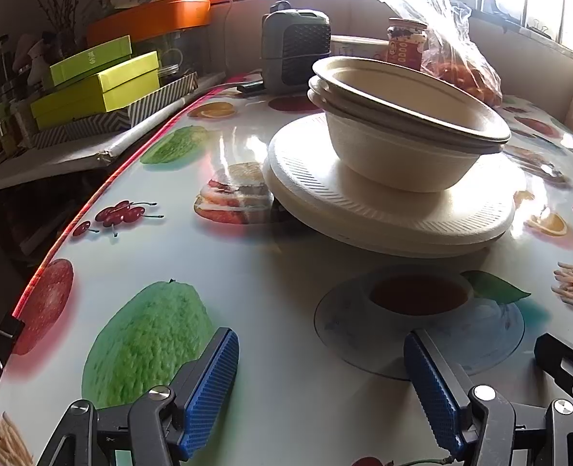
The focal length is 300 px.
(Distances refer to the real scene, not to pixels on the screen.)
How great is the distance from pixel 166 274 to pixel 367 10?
2.399 feet

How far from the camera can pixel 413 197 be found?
0.169 meters

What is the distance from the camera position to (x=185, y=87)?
1.669ft

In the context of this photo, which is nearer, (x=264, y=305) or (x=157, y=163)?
(x=264, y=305)

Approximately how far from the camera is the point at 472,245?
0.129 m

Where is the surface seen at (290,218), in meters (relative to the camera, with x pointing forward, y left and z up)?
(0.187, -0.002, 0.009)

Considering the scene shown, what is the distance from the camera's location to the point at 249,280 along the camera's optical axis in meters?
0.152

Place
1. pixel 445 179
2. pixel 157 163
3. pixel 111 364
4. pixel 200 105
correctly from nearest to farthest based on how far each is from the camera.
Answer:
pixel 111 364
pixel 445 179
pixel 157 163
pixel 200 105

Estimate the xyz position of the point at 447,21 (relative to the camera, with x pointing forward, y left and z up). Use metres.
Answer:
(0.408, -0.296, 0.428)

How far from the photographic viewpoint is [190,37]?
21.78 inches

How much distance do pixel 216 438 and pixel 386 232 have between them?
0.116m

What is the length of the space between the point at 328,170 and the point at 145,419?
171 mm

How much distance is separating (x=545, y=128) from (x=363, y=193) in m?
0.522

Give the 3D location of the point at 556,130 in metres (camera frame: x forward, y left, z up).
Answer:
(0.367, -0.512, 0.219)

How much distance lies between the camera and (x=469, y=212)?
0.513 feet

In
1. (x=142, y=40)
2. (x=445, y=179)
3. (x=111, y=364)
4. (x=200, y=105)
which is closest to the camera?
(x=111, y=364)

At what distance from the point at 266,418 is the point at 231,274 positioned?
3.08 inches

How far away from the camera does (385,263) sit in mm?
153

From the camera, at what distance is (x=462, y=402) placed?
0.059m

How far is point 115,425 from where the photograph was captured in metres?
0.064

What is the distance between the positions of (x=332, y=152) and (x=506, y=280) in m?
0.147

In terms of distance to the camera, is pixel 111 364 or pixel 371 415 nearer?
pixel 371 415
